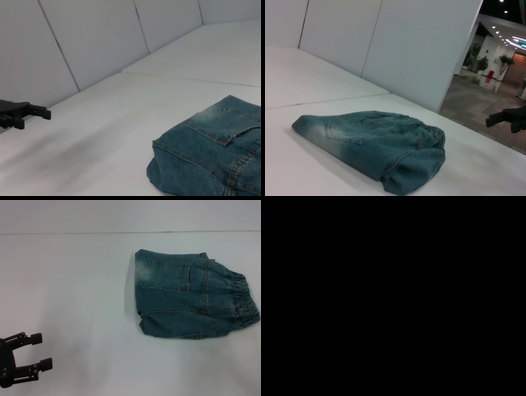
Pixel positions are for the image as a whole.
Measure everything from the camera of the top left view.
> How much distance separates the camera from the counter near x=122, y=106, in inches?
28.4
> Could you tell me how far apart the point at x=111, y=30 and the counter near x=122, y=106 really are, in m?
0.403
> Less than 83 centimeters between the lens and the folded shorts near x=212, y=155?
yes
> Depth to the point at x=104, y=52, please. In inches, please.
39.1
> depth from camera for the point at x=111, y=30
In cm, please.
99.1
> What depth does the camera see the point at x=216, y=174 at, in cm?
32.5
